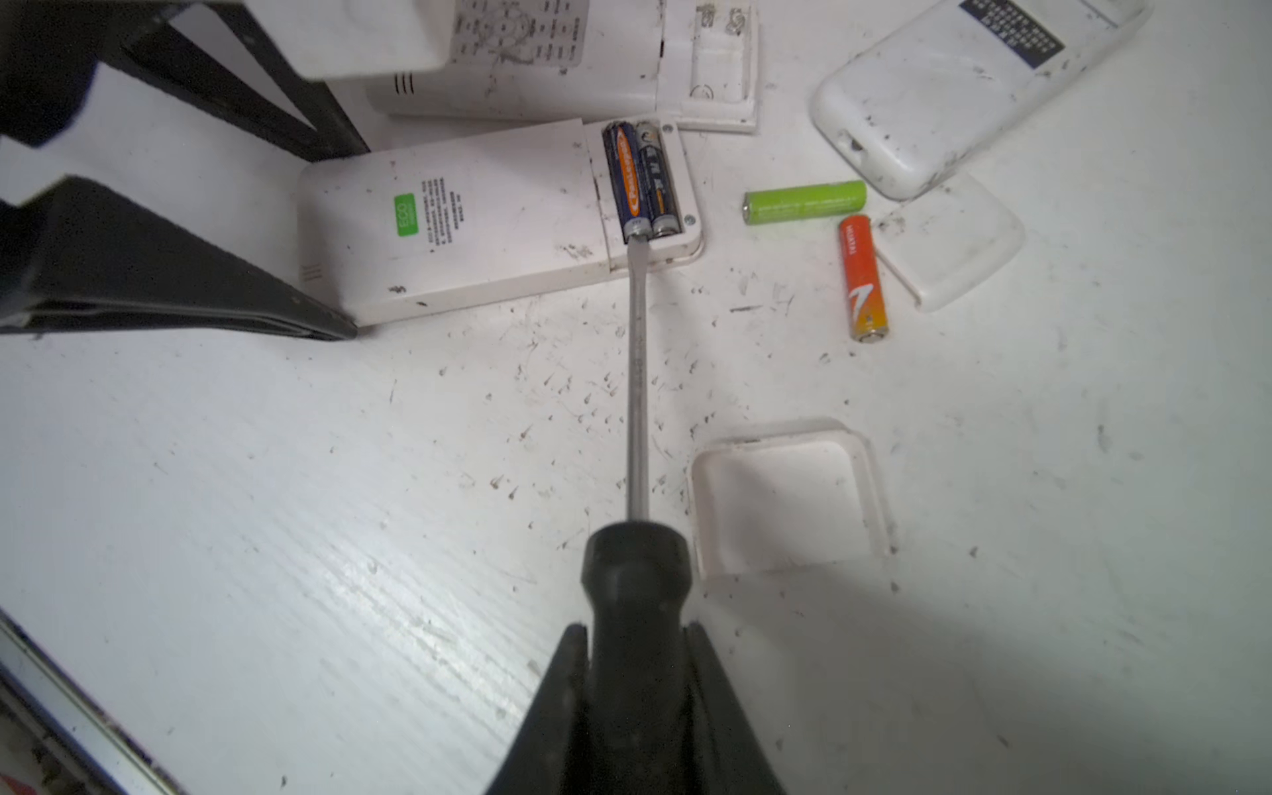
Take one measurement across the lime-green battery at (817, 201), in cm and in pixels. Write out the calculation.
True size ~ 4.5 cm
Opposite edges: (742, 209), (866, 196)
Size in pixels = sqrt((866 - 742)**2 + (209 - 196)**2) = 125 px
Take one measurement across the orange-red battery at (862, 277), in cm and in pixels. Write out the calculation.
True size ~ 4.3 cm
Opposite edges: (856, 215), (870, 342)
Size in pixels = sqrt((870 - 856)**2 + (342 - 215)**2) = 128 px
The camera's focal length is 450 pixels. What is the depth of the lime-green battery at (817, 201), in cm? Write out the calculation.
Distance = focal length * true size / size in pixels = 450 * 4.5 / 125 = 16.2 cm
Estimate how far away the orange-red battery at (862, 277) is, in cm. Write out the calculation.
Distance = focal length * true size / size in pixels = 450 * 4.3 / 128 = 15.1 cm
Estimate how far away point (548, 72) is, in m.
0.167
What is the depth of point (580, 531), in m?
0.142
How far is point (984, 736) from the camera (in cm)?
12.5
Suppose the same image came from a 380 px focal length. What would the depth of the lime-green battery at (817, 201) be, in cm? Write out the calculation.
Distance = focal length * true size / size in pixels = 380 * 4.5 / 125 = 13.7 cm
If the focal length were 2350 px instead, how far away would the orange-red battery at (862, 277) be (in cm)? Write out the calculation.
Distance = focal length * true size / size in pixels = 2350 * 4.3 / 128 = 78.9 cm
